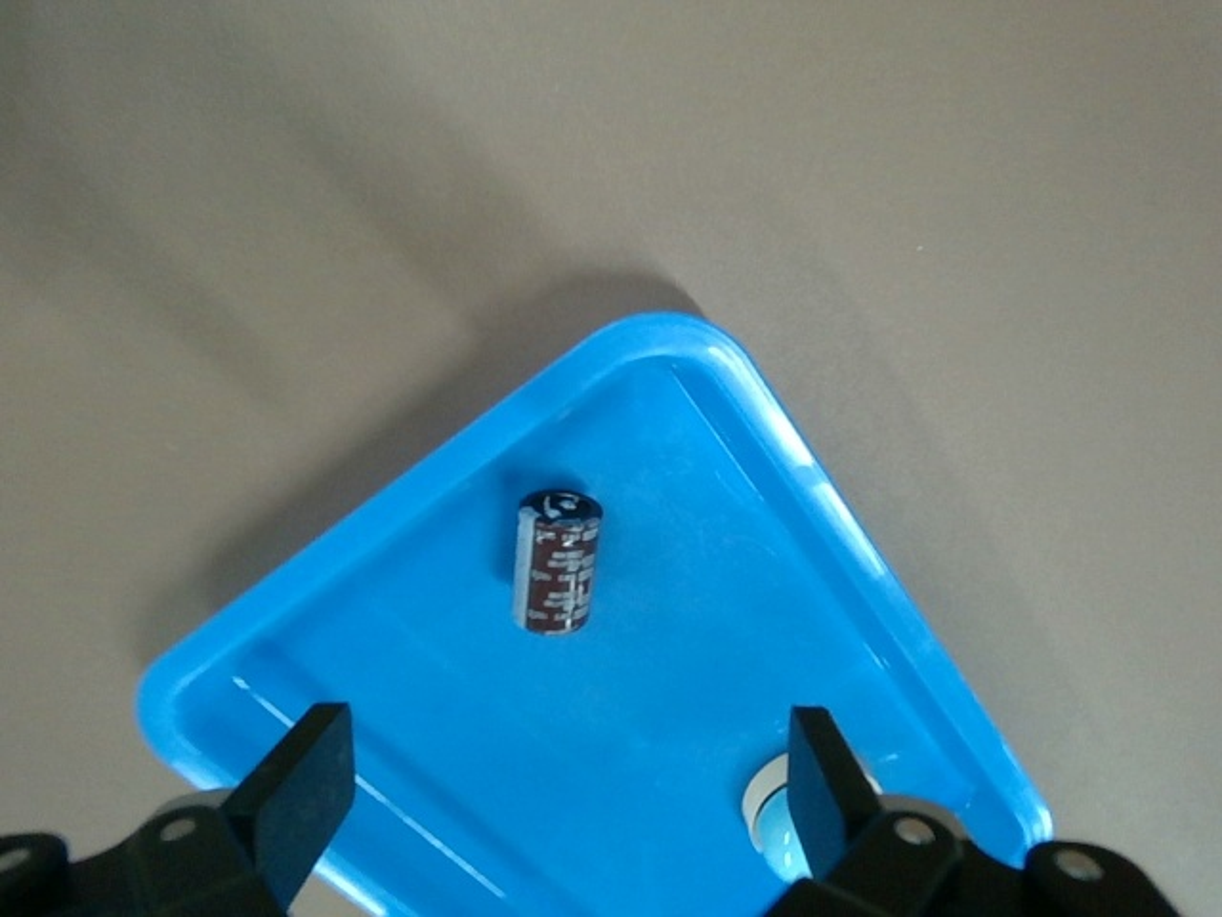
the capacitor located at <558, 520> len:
5.1 cm.
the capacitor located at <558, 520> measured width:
2.7 cm.
